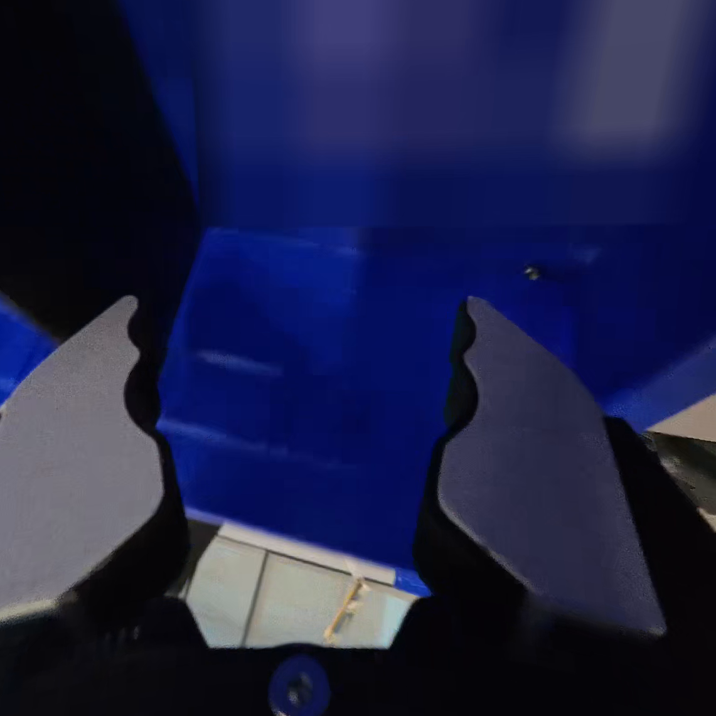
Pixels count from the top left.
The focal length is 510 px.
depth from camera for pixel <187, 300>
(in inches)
6.8in
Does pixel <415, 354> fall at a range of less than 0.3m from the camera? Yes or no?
yes
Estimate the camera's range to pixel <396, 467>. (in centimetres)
15.7cm
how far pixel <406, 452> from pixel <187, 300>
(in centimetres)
9.1cm
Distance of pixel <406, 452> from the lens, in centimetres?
15.9cm
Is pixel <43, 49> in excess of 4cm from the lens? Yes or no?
yes
